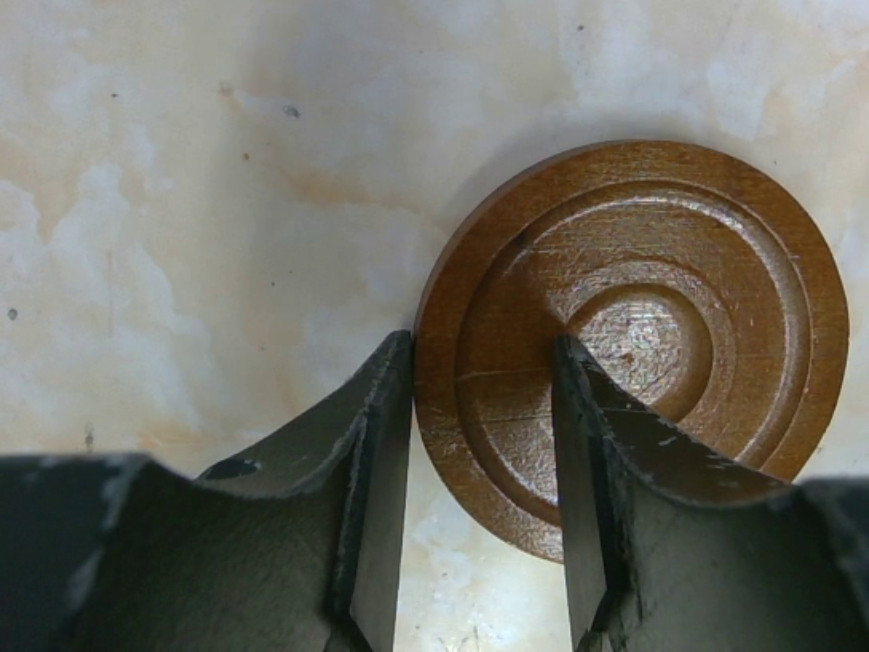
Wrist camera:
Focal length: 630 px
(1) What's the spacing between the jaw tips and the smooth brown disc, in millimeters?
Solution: approximately 47mm
